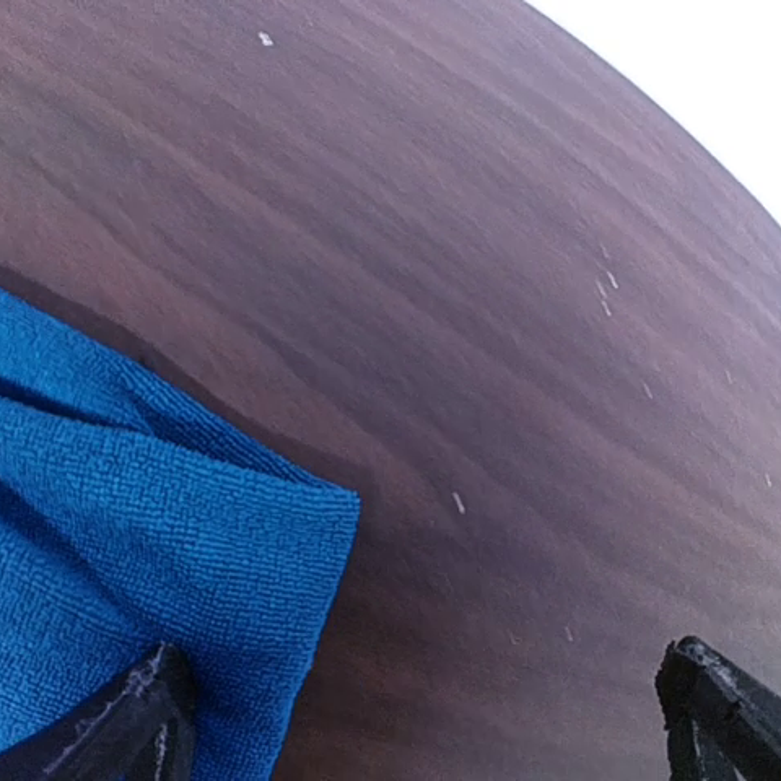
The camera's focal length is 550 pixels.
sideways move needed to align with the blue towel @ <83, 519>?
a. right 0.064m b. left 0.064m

b

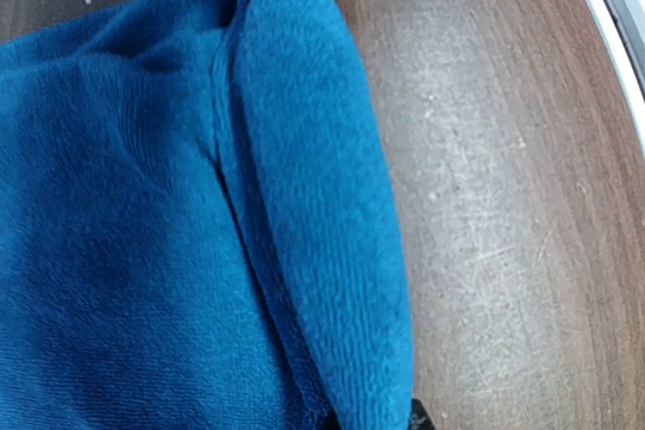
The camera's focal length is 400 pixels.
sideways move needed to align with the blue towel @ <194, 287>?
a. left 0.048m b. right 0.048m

a

